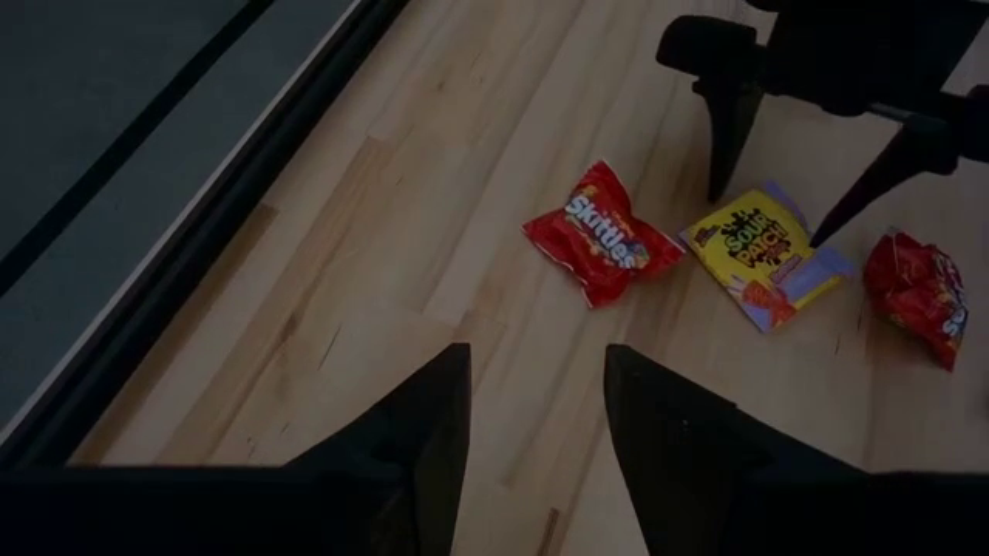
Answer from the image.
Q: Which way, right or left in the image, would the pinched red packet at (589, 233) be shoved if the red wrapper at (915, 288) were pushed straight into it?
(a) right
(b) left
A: b
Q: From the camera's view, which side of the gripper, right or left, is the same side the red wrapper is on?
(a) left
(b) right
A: b
